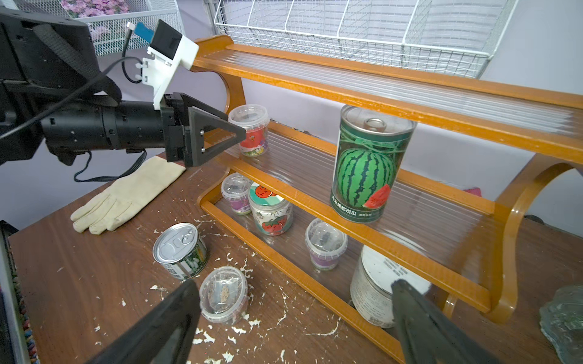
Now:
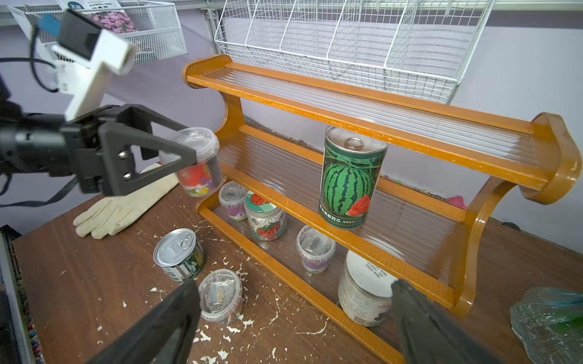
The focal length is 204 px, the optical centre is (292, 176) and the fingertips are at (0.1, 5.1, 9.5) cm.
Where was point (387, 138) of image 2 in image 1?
[417, 116]
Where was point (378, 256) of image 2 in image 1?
[399, 253]
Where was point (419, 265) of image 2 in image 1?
[445, 263]
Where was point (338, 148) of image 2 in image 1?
[357, 129]
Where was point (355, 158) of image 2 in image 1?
[377, 141]
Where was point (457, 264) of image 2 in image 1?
[490, 261]
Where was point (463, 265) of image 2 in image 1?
[498, 263]
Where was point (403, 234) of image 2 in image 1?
[425, 228]
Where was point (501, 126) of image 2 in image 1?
[548, 101]
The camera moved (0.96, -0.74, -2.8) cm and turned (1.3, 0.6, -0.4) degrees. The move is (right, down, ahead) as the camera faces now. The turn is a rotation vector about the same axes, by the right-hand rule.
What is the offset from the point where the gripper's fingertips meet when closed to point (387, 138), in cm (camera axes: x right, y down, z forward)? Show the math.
Match in image 1: (417, 116)
Lens distortion: small
Without the rotation = (417, 116) rotated by (-1.3, -0.6, 0.4) degrees = (414, 122)
Shift in x = 414 - 387 = 27 px
Pixels from centre = 414 - 292 = 122 px
Depth = (focal length * move right - pixels from centre * move ahead) / shift = (204 * 0.96 - 122 * (-2.8)) / 27 = (195.84 - (-341.6)) / 27 = 537.44 / 27 = 19.9 cm
Right of the camera ~ 9.2 cm
Down from the camera ~ -3.5 cm
From the fingertips = (right, down, depth) - fingertips = (9.2, -3.5, 19.9) - (0.1, 5.1, 9.5) = (9.1, -8.6, 10.4) cm
Is that point where the fingertips would close? no
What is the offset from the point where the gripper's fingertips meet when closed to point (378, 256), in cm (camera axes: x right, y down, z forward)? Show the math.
Match in image 1: (399, 253)
Lens distortion: small
Without the rotation = (399, 253) rotated by (-1.3, -0.6, 0.4) degrees = (397, 259)
Shift in x = 397 - 378 = 19 px
Pixels from centre = 397 - 292 = 105 px
Depth = (focal length * move right - pixels from centre * move ahead) / shift = (204 * 0.96 - 105 * (-2.8)) / 19 = (195.84 - (-294)) / 19 = 489.84 / 19 = 25.8 cm
Right of the camera ~ 10.8 cm
Down from the camera ~ 9.4 cm
From the fingertips = (right, down, depth) - fingertips = (10.8, 9.4, 25.8) - (0.1, 5.1, 9.5) = (10.7, 4.3, 16.3) cm
Is that point where the fingertips would close? no
